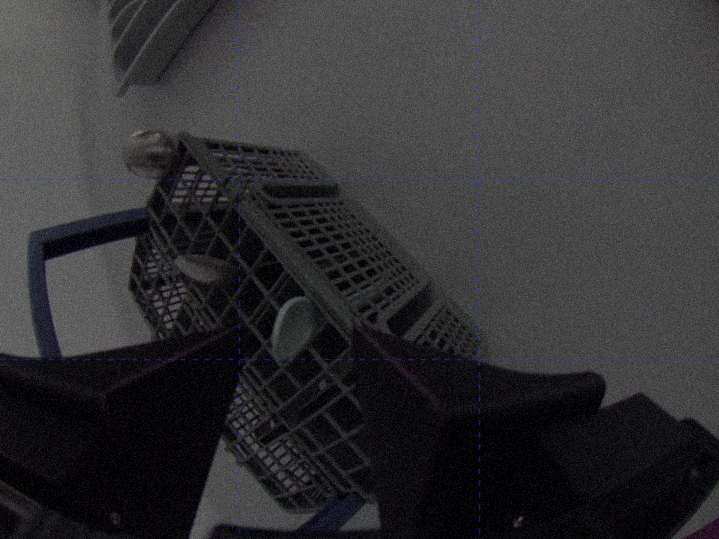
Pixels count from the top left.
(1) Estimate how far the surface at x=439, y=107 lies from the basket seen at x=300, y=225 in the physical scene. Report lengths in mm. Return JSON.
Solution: {"result_mm": 129}
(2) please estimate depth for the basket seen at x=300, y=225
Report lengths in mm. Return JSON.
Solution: {"result_mm": 176}
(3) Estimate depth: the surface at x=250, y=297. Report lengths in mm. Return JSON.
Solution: {"result_mm": 163}
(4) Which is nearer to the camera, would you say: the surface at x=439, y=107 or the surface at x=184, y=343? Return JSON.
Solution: {"result": "surface at x=184, y=343"}
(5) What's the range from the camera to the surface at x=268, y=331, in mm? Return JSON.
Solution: {"result_mm": 160}
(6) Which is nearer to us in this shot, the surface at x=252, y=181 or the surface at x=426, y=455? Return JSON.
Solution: {"result": "surface at x=426, y=455"}
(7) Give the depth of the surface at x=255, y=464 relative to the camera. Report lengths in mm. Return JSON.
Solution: {"result_mm": 194}
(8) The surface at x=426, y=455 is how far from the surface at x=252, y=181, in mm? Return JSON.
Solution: {"result_mm": 167}
